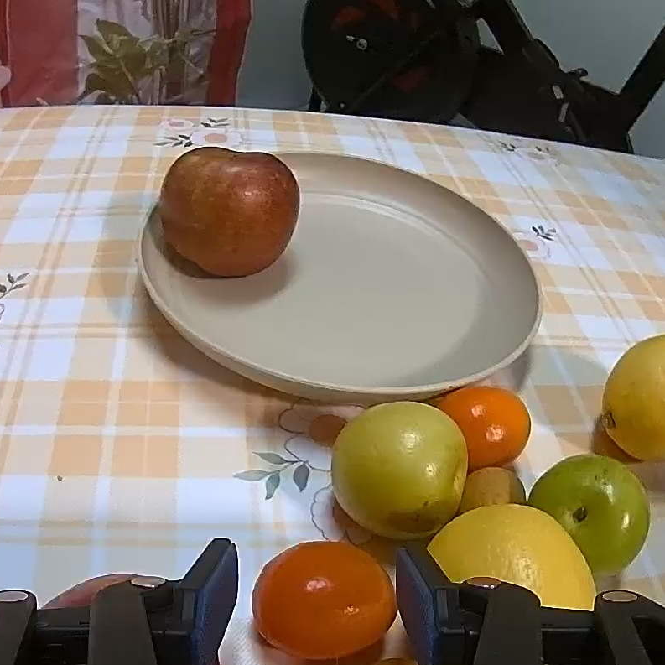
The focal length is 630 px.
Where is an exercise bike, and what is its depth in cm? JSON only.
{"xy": [393, 18], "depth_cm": 119.9}
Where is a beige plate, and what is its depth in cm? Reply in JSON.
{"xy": [398, 291], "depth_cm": 31.3}
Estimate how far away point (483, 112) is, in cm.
126.5
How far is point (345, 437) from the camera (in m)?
0.207
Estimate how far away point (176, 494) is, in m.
0.223
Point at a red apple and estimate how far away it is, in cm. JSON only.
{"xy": [225, 204], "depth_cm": 26.1}
